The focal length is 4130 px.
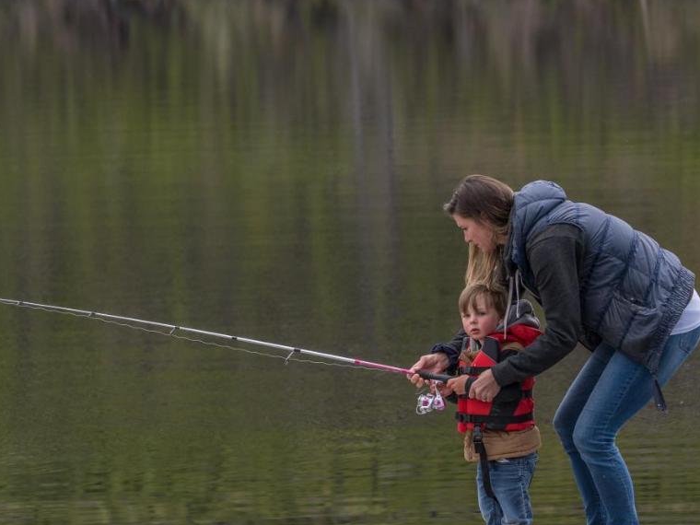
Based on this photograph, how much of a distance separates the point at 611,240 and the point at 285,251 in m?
20.3

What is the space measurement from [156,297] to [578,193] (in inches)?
390

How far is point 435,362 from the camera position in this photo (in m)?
13.6

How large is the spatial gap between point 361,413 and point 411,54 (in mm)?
54562

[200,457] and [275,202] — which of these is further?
[275,202]

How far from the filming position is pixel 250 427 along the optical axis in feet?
73.2

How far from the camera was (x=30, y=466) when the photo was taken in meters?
21.0

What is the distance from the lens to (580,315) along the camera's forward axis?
12.9 meters

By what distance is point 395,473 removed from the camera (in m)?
20.1

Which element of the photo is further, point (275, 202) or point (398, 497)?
point (275, 202)

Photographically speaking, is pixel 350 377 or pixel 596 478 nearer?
pixel 596 478

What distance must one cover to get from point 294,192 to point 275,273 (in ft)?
31.3

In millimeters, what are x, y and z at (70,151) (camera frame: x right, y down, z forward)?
(-3322, -1319, 49155)

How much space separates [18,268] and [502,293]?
62.9ft

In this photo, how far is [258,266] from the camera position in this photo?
1252 inches

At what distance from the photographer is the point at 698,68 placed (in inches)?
2640

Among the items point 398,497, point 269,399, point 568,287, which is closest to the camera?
point 568,287

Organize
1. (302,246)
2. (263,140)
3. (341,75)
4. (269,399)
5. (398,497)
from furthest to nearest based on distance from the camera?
(341,75), (263,140), (302,246), (269,399), (398,497)

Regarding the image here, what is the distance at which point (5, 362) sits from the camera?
2593 cm

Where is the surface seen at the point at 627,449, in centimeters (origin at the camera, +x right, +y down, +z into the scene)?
(139, 94, 2065)

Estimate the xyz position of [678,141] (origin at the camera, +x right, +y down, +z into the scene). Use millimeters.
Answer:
(3768, -1390, 47423)

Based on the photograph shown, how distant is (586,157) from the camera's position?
146 ft

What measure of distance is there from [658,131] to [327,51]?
3095 cm
